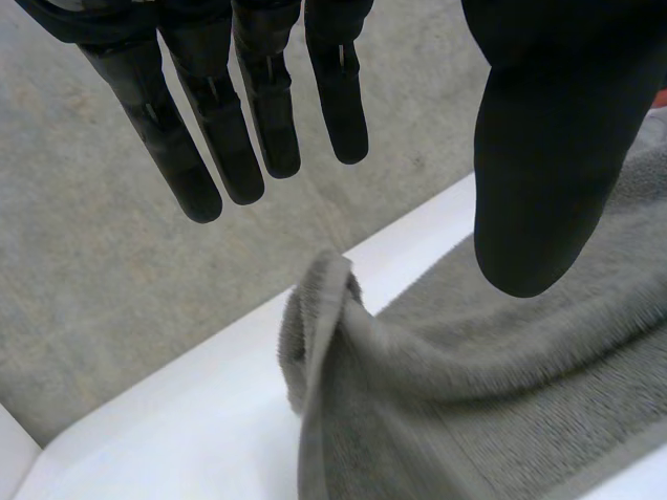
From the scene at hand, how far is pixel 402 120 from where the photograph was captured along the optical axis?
2.518 ft

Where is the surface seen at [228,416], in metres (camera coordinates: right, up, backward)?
(-0.106, -0.168, -0.411)

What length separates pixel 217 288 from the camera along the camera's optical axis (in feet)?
2.255

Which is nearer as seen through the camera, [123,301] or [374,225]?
[123,301]

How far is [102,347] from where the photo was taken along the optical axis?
0.638 meters

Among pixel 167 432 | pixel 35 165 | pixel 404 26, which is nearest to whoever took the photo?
pixel 167 432

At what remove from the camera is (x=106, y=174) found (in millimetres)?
616

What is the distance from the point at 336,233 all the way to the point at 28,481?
0.560 m

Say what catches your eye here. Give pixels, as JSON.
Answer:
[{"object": "towel", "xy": [324, 314]}]

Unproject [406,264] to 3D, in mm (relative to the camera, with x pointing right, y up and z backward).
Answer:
(96, -19, -541)

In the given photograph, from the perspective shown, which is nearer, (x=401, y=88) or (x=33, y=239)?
(x=33, y=239)

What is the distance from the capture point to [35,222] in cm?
59.2

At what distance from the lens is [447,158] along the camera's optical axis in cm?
80.9

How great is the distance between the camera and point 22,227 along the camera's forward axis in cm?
58.8

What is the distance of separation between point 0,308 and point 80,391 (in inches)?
6.57

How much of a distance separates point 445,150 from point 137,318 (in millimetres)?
629

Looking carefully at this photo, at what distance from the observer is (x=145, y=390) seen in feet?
1.987

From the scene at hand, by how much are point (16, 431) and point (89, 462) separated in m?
0.200
